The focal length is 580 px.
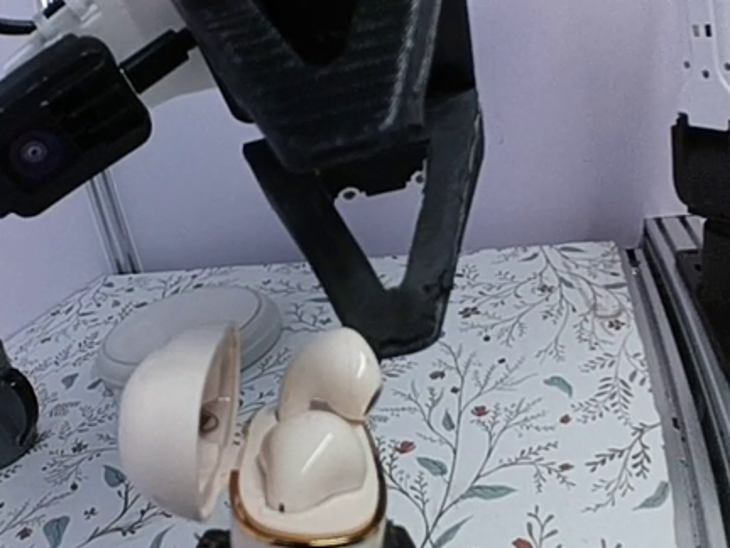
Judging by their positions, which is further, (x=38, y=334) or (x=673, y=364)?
(x=38, y=334)

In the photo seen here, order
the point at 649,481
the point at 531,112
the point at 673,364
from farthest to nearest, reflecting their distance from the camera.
the point at 531,112, the point at 673,364, the point at 649,481

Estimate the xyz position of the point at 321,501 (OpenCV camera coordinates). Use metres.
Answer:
(-0.005, 0.030, 0.072)

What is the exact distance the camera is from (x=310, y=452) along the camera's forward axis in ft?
0.24

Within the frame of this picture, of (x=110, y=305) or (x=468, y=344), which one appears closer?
(x=468, y=344)

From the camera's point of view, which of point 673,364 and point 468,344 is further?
point 468,344

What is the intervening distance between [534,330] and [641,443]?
15.8cm

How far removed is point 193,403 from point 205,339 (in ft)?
0.05

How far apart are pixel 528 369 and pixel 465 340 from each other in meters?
0.07

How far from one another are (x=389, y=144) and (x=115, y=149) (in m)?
0.11

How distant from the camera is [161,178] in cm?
77.7

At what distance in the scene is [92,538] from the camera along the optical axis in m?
0.30

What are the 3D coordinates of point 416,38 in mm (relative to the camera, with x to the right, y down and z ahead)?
(8, -33, 75)

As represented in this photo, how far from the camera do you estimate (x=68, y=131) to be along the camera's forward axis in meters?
0.14

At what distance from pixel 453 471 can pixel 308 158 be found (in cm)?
28.6

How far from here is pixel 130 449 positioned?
67 millimetres

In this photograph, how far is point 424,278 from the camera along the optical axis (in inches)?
4.80

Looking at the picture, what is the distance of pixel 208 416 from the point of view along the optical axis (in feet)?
0.27

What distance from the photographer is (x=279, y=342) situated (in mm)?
510

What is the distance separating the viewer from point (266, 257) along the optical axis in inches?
30.15

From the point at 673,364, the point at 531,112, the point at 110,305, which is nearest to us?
the point at 673,364

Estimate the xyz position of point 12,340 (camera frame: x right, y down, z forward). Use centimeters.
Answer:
(-44.3, 8.8, 63.1)

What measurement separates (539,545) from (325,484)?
0.23 metres
